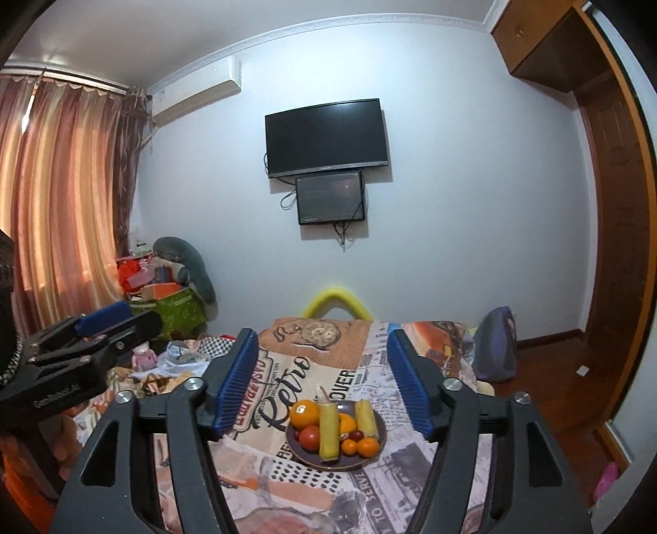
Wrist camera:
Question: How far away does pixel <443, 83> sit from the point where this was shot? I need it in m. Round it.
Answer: About 1.17 m.

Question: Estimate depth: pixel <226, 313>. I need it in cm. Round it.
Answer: About 181 cm.

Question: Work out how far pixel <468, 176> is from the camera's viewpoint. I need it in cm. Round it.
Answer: About 128 cm.

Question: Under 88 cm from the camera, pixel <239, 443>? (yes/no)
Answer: Yes.

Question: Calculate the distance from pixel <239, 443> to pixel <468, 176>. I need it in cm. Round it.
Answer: About 166 cm.

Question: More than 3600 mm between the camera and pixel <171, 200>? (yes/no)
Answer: No.

